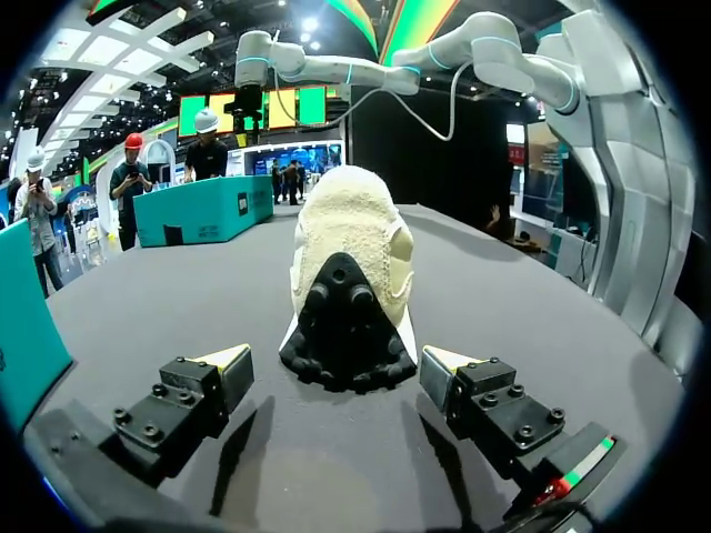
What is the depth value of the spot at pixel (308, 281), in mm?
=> around 115 mm
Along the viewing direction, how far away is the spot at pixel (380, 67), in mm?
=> around 555 mm
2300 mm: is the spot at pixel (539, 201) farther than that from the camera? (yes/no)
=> yes
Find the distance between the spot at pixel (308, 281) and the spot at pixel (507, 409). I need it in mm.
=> around 102 mm
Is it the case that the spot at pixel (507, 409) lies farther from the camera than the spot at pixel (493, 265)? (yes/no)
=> no
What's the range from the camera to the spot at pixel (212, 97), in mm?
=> around 3922 mm
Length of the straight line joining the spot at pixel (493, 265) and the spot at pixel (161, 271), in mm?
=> around 535 mm
